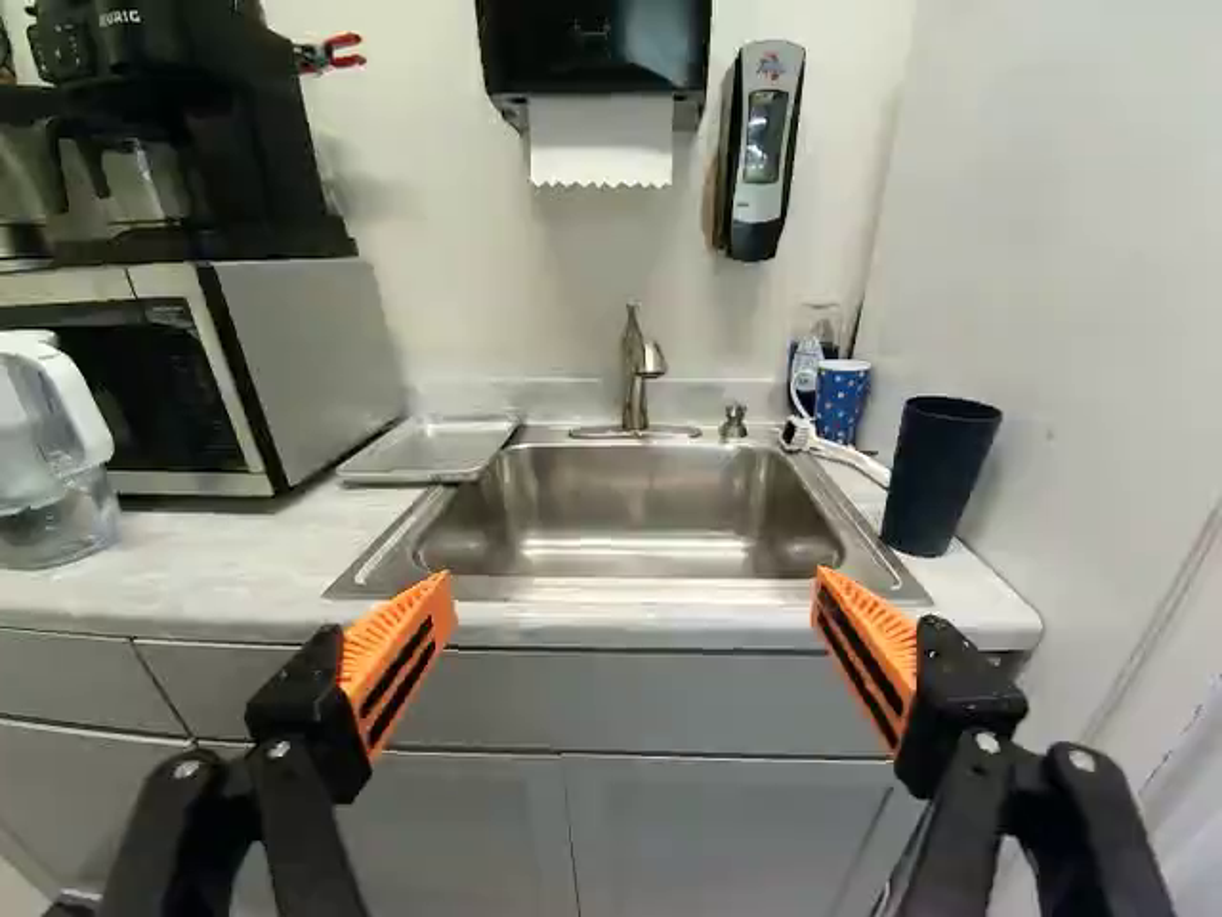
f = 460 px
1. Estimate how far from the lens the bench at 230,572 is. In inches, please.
20.4 inches
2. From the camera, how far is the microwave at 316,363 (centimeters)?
68.2 centimeters
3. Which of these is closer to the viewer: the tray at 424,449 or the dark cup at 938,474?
the dark cup
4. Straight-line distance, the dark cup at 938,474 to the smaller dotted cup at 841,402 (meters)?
0.330 meters
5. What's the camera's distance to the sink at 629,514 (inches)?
35.5 inches
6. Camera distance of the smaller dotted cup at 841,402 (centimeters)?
78.8 centimeters
